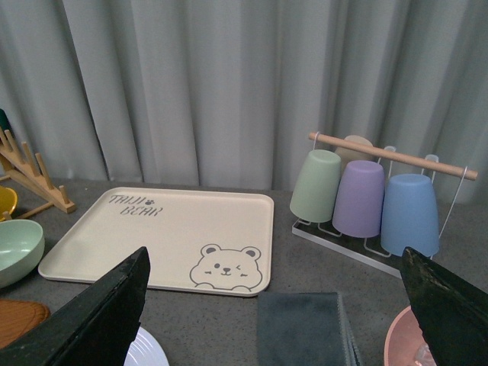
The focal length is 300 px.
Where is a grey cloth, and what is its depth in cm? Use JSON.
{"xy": [301, 329], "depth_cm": 38.7}
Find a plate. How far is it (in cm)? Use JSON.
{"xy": [146, 353], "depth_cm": 34.2}
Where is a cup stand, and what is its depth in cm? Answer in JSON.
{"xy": [349, 249], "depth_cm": 51.4}
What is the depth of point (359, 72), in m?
0.595
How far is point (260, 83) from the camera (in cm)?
59.6
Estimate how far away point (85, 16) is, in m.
0.546
